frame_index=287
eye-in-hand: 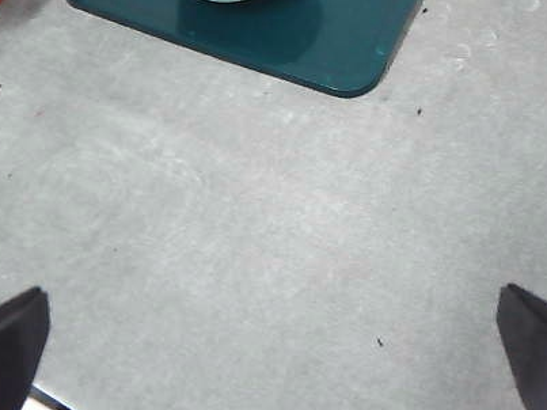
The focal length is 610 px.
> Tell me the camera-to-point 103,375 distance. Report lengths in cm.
35.2 cm
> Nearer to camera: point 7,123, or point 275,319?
point 275,319
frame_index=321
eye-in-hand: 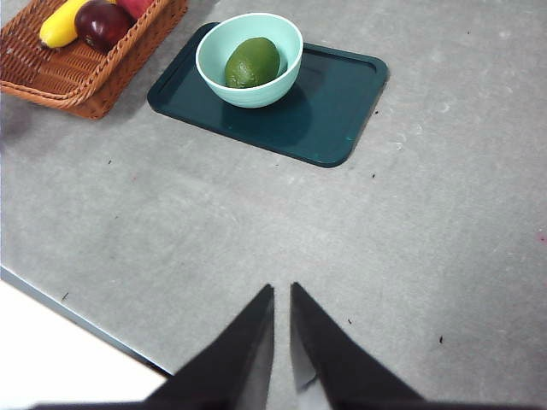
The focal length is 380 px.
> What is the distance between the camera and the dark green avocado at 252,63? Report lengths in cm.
41.0 cm
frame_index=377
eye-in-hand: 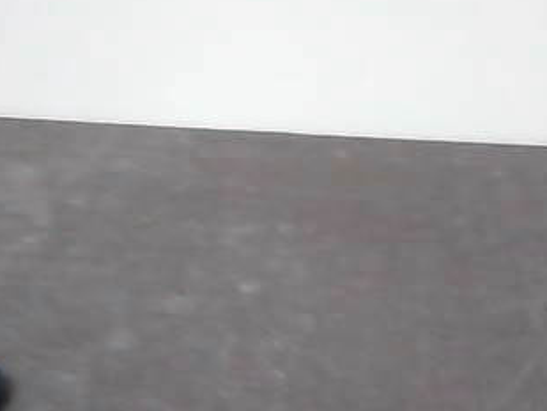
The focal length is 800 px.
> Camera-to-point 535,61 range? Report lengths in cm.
69.9 cm
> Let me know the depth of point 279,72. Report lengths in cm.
72.2 cm
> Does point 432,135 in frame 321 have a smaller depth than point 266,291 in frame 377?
yes
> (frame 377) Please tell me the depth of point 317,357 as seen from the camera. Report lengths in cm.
43.2 cm
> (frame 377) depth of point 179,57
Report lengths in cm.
72.5 cm
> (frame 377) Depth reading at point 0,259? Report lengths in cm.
52.3 cm
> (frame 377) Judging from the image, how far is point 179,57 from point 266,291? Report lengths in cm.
30.5 cm
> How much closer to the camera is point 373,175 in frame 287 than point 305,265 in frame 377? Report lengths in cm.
14.1 cm
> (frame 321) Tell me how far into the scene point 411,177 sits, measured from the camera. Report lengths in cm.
39.3 cm
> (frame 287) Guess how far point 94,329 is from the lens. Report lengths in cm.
36.4 cm
